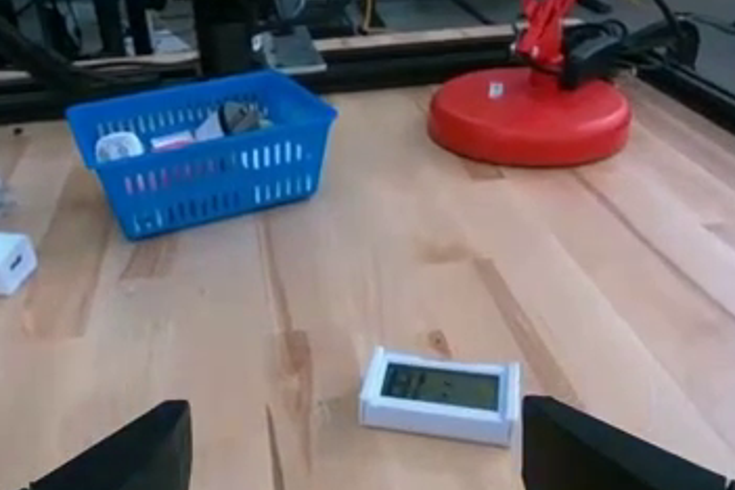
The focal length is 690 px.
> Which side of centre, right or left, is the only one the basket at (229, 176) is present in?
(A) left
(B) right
A
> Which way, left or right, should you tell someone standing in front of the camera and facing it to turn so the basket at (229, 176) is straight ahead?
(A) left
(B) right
B
